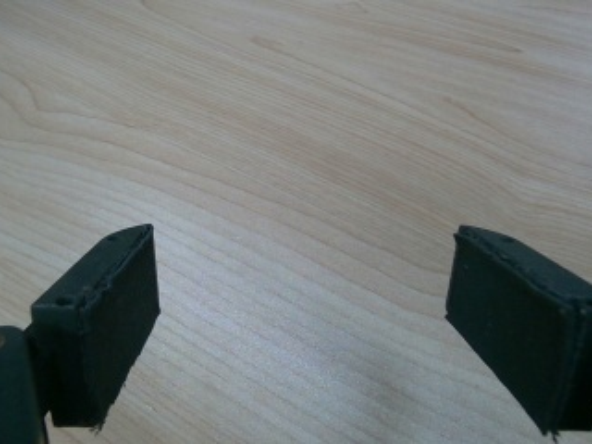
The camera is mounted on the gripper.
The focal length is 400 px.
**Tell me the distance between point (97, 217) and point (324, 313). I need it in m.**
approximately 0.106 m

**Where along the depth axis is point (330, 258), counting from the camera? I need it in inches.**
approximately 6.4 in

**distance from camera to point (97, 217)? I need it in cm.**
approximately 17.1 cm

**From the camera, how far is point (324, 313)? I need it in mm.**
approximately 151 mm

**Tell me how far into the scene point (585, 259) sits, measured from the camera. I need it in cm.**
approximately 16.5 cm

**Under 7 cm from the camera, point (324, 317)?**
no

